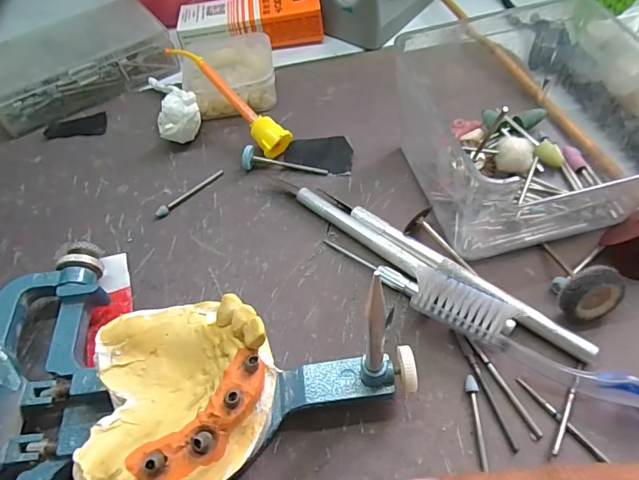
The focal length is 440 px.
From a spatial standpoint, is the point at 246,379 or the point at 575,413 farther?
the point at 575,413

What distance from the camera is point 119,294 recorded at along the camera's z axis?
19.9 centimetres

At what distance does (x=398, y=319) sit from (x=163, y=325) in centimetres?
9.5

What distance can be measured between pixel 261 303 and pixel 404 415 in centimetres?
7.5

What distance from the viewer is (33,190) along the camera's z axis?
24.5cm

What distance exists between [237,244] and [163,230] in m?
0.041

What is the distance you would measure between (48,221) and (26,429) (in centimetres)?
11.1

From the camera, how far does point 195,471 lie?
0.376 ft

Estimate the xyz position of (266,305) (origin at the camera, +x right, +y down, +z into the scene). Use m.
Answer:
(-0.024, 0.029, 0.194)

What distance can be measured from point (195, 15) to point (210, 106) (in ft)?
0.273

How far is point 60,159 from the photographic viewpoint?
25.9 centimetres

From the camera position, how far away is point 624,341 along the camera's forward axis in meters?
0.174

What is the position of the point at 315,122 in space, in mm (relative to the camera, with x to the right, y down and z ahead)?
(-2, -70, 260)

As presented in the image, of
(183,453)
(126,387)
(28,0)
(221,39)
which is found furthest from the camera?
(28,0)

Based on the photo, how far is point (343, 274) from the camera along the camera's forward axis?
7.87 inches

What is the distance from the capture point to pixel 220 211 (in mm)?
227

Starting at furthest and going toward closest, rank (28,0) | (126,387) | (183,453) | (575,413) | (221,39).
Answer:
1. (28,0)
2. (221,39)
3. (575,413)
4. (126,387)
5. (183,453)

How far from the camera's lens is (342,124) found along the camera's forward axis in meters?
0.256

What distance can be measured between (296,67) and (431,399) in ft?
0.740

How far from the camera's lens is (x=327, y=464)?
0.157m

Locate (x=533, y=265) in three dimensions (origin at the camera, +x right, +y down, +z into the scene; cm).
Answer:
(9.6, 1.1, 19.6)

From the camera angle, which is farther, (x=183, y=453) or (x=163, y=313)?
(x=163, y=313)
